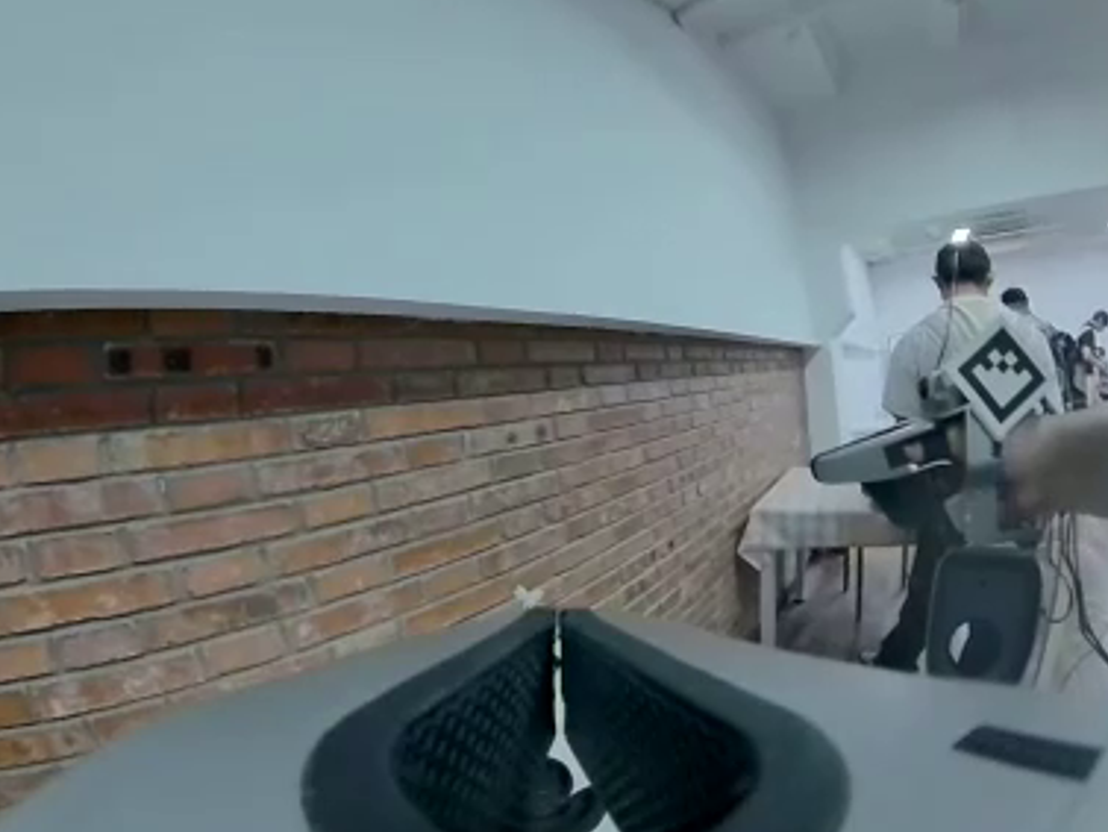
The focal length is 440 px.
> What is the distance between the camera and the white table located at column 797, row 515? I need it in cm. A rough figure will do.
Approx. 152 cm
